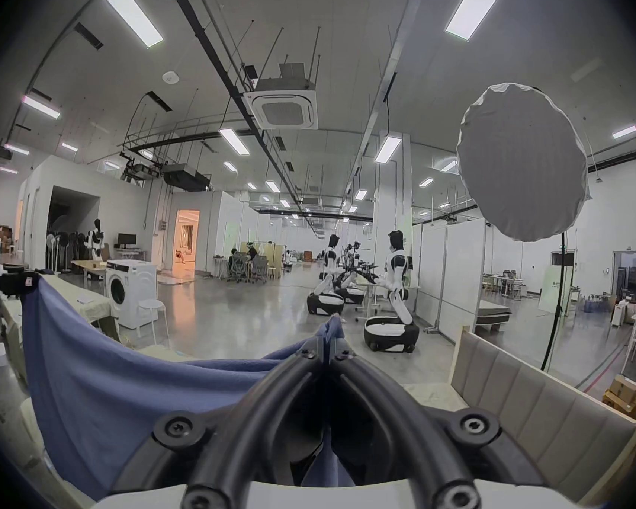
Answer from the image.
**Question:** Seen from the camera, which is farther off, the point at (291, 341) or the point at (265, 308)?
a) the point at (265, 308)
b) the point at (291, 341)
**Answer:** a)

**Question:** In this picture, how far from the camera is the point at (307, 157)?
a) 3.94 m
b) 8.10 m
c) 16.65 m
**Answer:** b)

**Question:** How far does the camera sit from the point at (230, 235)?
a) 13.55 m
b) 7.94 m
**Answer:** b)

